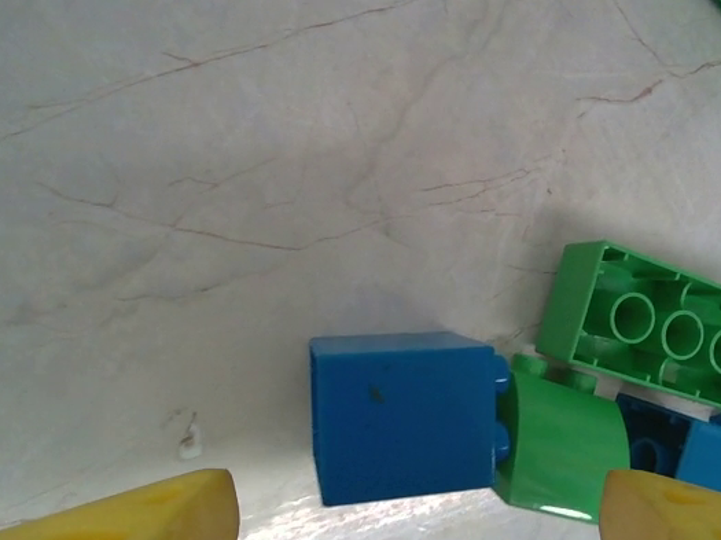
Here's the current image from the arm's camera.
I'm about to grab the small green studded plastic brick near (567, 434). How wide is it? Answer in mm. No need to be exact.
Around 32 mm, I'd say.

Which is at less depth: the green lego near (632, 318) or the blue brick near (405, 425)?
The blue brick is closest.

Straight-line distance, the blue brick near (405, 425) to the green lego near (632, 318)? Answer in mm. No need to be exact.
That's roughly 69 mm.

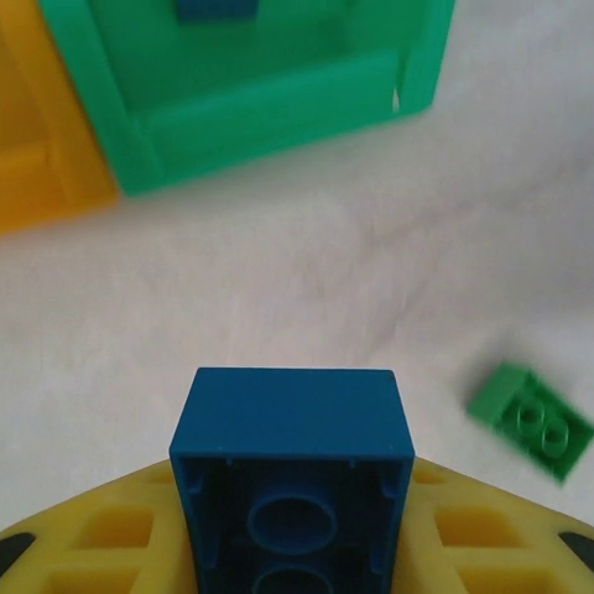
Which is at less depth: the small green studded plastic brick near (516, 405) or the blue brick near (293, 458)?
The blue brick is closest.

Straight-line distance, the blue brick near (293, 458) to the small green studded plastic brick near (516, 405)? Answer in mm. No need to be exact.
That's roughly 177 mm.

